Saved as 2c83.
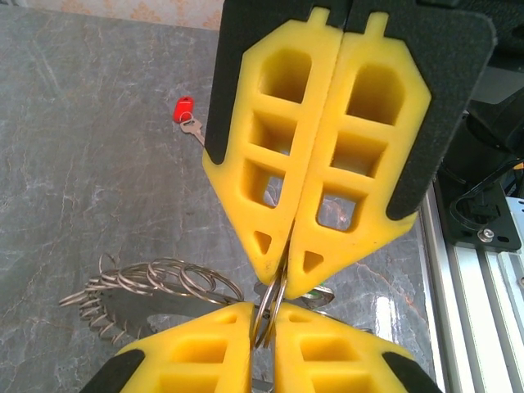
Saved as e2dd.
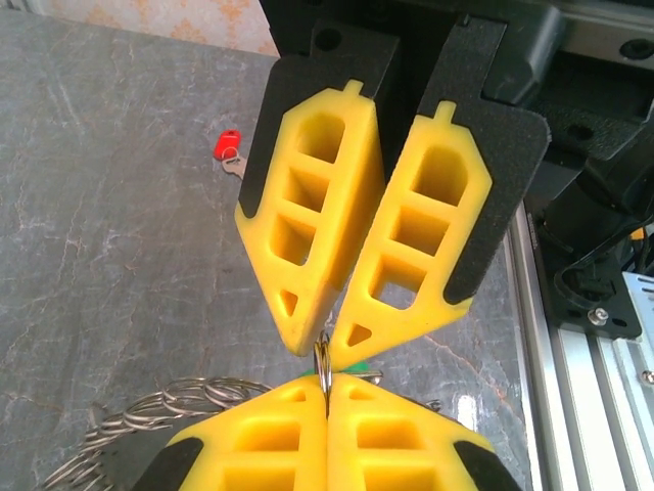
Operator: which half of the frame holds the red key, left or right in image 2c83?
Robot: left
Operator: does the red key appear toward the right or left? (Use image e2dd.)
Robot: left
